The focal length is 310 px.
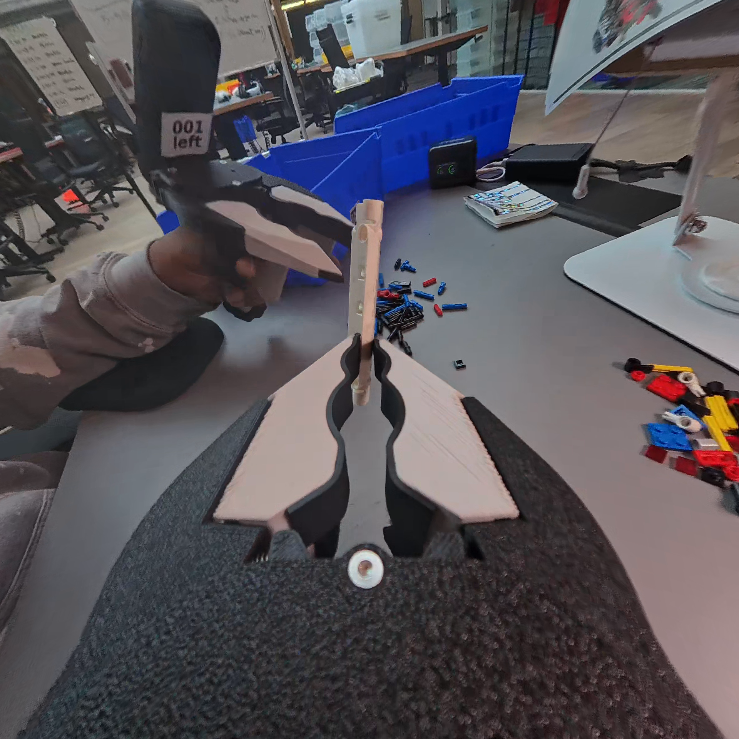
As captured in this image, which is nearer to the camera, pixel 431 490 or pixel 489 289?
pixel 431 490

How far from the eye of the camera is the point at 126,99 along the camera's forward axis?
5.553ft

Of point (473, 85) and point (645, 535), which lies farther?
point (473, 85)

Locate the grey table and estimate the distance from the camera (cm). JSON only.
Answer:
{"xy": [520, 360], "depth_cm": 24.7}

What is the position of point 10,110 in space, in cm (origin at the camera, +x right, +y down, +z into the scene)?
(-357.3, -258.0, 309.0)

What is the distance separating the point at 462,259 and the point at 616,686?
374 millimetres

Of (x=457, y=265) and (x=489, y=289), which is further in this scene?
(x=457, y=265)

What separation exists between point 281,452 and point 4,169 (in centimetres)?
500.9

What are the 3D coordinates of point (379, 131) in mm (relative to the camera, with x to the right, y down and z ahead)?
(16, -364, 474)

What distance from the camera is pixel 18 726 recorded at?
155 mm

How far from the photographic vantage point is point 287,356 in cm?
31.0

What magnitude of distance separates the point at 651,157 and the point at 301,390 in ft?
9.717

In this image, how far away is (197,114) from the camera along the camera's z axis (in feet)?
0.705

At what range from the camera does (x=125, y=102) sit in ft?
5.583

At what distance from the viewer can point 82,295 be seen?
27.1 centimetres

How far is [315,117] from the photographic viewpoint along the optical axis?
4939 millimetres

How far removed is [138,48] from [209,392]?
0.238m

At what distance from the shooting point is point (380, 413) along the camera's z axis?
0.785 feet
